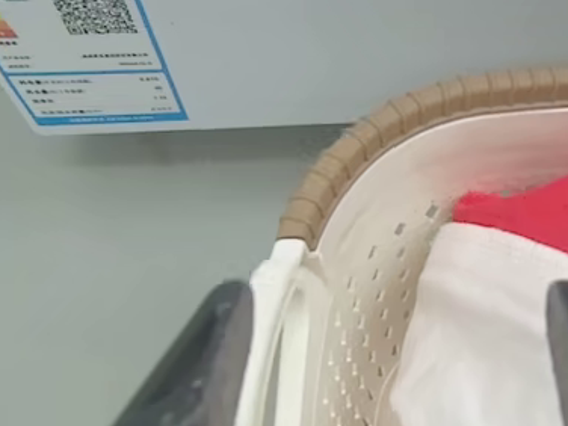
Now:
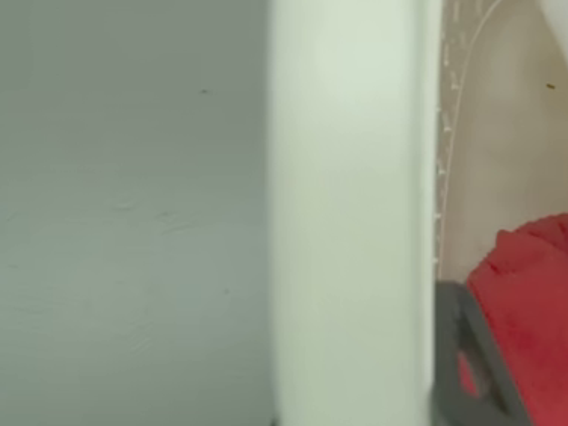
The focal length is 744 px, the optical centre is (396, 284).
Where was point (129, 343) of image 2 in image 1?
out of view
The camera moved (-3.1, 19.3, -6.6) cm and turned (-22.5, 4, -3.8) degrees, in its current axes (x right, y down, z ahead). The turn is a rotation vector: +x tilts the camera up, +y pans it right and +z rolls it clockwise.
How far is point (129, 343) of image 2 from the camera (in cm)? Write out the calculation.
Same point in image 1: out of view, so can't triangulate
Depth by eye ≈ 35.6 cm
